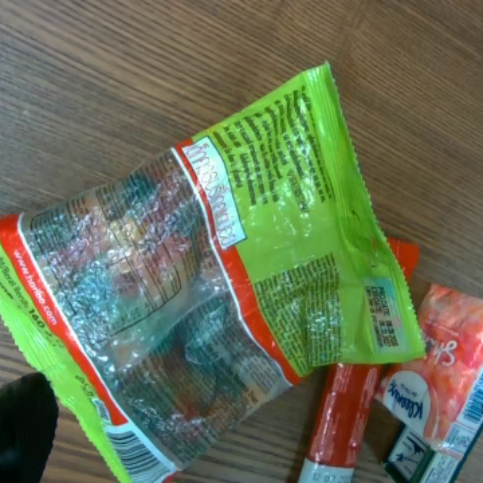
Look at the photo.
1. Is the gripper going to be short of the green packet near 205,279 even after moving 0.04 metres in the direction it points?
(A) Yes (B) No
(A) Yes
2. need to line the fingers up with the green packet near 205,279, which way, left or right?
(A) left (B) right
(A) left
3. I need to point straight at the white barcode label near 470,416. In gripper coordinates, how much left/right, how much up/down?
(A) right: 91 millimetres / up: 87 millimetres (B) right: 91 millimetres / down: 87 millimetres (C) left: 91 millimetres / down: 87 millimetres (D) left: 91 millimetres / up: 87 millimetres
(B) right: 91 millimetres / down: 87 millimetres
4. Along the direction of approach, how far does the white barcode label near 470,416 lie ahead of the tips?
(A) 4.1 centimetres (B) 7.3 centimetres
(B) 7.3 centimetres
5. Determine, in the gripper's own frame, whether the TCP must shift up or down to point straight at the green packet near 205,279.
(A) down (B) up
(A) down
